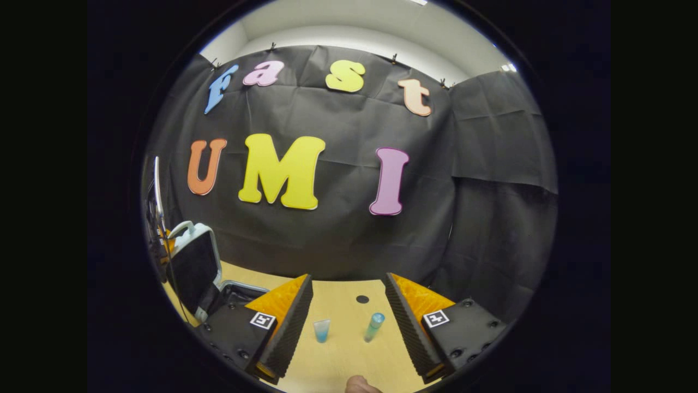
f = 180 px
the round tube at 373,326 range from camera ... 34.6 cm
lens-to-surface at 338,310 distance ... 53.9 cm
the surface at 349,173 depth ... 69.9 cm
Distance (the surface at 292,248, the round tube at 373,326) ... 48.9 cm
